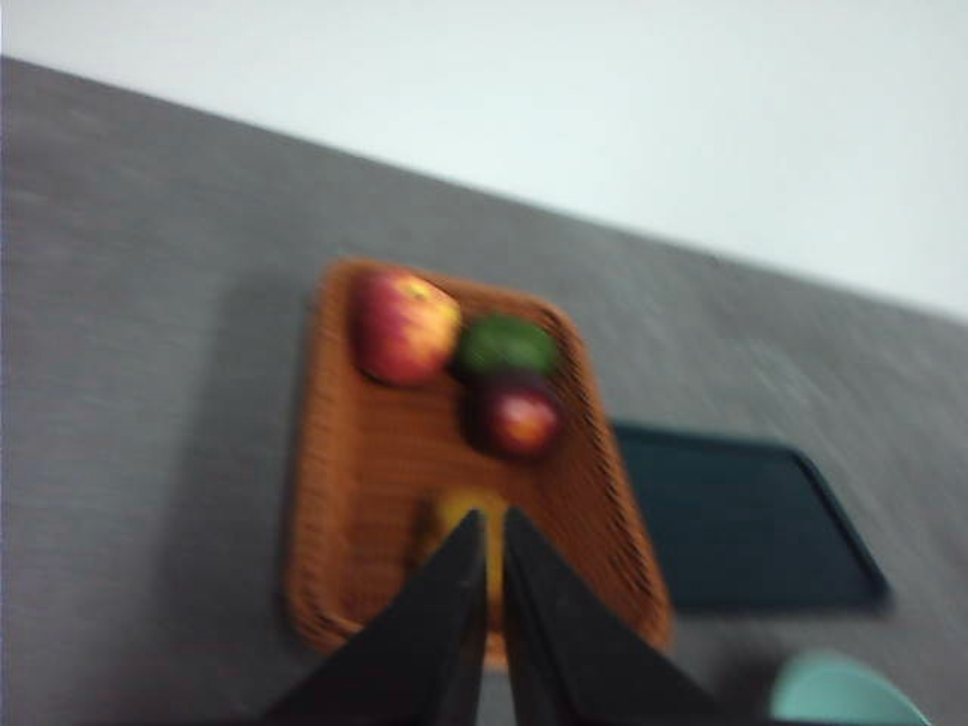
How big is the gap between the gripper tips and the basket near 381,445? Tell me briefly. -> Distance from the fingertips to the basket: 12.8 in.
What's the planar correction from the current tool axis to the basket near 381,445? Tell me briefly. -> It's 2.9 in to the left and 5.2 in down.
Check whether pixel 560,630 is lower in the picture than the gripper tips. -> Yes.
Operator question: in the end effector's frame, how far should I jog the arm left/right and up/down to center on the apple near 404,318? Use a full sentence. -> Move the gripper 2.4 in to the left and 2.2 in down.
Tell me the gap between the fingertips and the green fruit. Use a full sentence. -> The gap from the gripper tips to the green fruit is around 14.4 in.
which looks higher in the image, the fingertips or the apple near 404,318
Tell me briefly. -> The apple near 404,318 is higher in the image.
